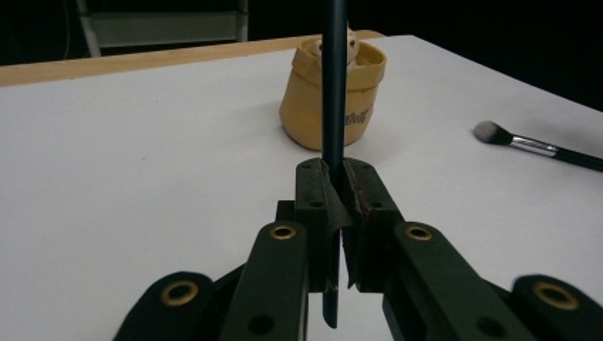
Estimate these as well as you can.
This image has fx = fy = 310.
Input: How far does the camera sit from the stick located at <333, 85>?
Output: About 84 millimeters
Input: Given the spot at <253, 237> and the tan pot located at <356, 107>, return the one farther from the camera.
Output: The tan pot located at <356, 107>
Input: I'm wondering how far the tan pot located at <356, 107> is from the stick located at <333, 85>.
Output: About 177 millimeters
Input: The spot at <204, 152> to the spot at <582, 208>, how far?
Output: About 331 millimeters
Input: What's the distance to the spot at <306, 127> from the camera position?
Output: About 259 millimeters
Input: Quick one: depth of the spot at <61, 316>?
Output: About 142 millimeters
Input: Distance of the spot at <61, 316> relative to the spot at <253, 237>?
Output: About 100 millimeters
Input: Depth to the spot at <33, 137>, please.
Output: About 232 millimeters
